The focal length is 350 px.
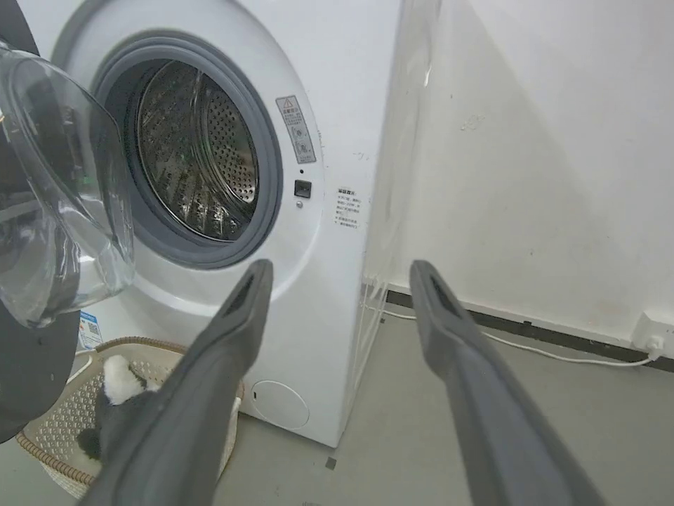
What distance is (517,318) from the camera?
37.53 inches

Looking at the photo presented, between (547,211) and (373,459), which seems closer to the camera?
(373,459)

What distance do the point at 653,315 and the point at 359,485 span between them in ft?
2.70

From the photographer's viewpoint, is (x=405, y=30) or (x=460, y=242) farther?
(x=460, y=242)

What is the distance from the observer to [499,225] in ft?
2.87

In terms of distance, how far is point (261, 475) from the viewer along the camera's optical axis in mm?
580

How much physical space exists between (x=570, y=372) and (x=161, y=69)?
3.570 ft

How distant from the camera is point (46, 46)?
46.5cm

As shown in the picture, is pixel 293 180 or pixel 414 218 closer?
pixel 293 180

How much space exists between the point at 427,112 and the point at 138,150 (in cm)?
62.9

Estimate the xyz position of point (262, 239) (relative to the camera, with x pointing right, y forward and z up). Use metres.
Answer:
(-0.109, 0.496, 0.020)

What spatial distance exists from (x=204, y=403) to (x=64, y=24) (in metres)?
0.62

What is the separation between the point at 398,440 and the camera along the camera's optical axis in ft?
2.17

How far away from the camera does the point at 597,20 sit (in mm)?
661

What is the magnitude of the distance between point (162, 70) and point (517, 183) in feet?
2.54

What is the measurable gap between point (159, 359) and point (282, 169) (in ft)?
1.43

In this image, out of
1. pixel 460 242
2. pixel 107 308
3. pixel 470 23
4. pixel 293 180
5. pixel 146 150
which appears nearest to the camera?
pixel 293 180

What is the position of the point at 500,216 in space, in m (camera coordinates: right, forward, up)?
(0.410, 0.866, 0.092)

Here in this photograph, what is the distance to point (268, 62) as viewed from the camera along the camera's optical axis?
392mm

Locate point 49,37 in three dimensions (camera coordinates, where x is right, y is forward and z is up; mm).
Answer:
(-408, 459, 306)

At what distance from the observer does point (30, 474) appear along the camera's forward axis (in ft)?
1.74

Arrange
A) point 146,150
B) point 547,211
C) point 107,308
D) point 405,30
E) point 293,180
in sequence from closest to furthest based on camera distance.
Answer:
point 405,30 < point 293,180 < point 146,150 < point 107,308 < point 547,211

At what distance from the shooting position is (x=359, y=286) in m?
0.45
